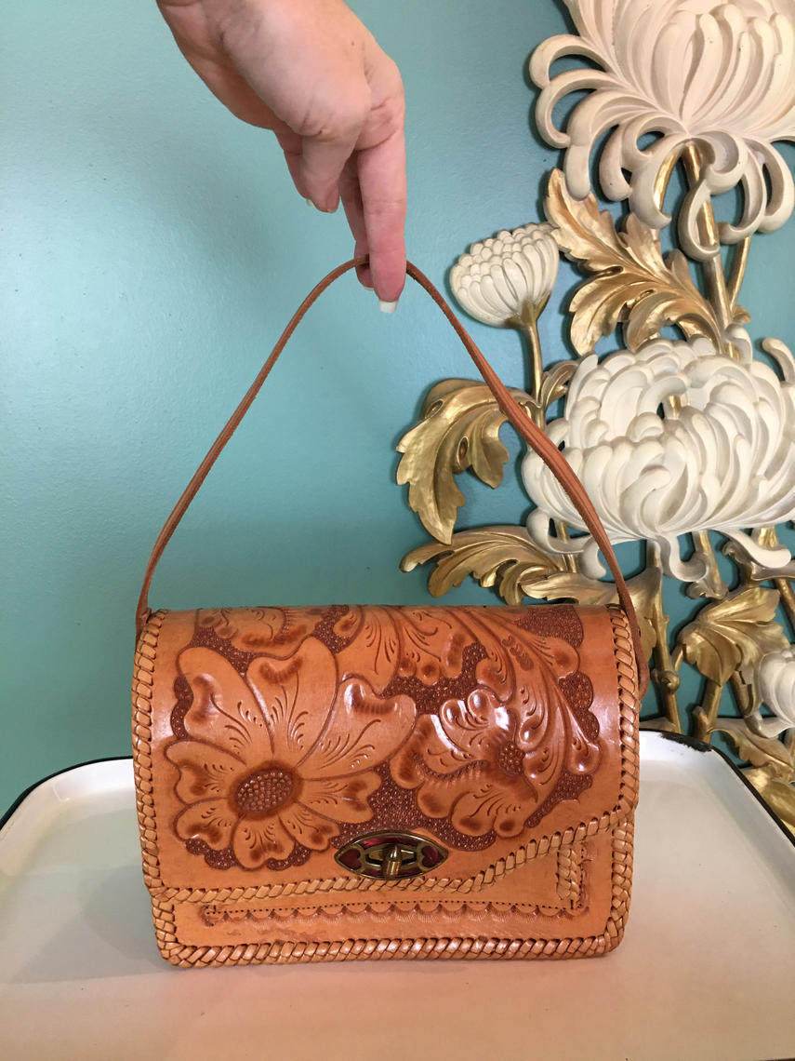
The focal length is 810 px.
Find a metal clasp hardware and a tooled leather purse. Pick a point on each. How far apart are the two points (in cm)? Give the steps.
Metal clasp hardware: at (390, 855), depth ~ 34.5 cm
Tooled leather purse: at (387, 762), depth ~ 33.9 cm
Offset in the image plane ~ 4.1 cm
Depth offset = 34.5 - 33.9 = 0.6 cm
Straight-line distance = sqrt(offset in the image plane**2 + depth offset**2) = sqrt(4.1**2 + 0.6**2) = 4.1 cm
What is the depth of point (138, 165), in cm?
46.4
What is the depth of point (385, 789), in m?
0.340
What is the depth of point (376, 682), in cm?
34.5
